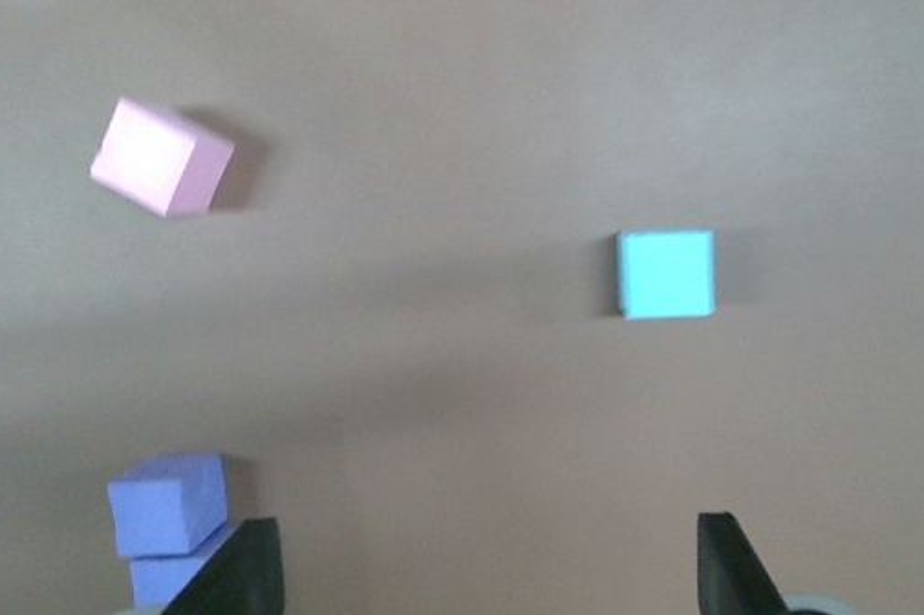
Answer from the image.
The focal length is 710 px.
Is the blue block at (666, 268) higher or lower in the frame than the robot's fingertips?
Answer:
higher
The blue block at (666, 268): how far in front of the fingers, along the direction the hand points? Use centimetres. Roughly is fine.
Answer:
34 cm
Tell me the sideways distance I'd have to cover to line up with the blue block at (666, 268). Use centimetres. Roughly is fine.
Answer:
10 cm to the right
